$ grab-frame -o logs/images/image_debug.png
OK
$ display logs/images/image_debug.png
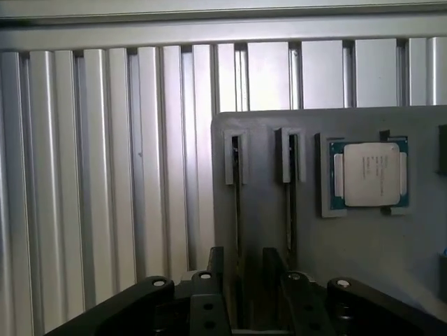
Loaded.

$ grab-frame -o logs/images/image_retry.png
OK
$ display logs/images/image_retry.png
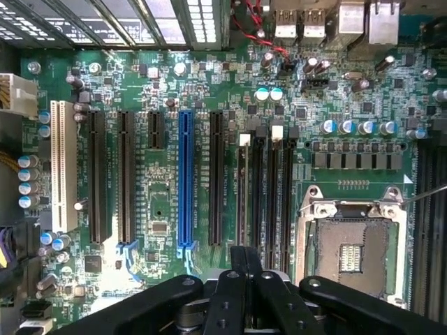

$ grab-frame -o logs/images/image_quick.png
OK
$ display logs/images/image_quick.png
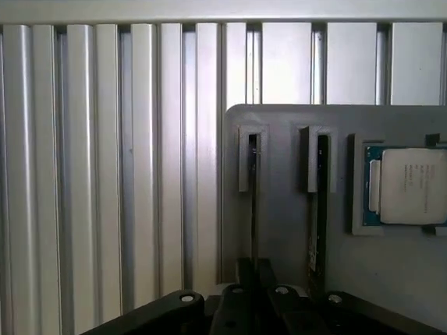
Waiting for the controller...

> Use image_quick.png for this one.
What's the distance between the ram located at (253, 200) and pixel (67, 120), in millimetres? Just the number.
126
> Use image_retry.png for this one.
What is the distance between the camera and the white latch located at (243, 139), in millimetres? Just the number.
178
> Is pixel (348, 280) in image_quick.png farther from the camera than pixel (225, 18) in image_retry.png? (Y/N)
Y
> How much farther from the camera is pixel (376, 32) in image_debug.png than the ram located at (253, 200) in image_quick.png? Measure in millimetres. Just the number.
26
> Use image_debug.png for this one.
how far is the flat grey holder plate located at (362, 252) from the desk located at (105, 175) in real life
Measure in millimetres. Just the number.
197
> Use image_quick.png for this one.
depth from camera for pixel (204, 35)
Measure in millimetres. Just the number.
188
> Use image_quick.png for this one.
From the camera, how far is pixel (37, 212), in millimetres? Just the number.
195
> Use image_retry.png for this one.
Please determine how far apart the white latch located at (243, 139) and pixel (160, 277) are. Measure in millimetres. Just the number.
114
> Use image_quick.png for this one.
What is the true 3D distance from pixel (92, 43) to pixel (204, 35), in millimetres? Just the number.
70
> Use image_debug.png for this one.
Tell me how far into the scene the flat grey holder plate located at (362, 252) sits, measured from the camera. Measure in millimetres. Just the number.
196
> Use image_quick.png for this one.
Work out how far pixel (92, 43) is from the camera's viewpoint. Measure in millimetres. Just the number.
193
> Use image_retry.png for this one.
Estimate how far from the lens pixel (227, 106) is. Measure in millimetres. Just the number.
189
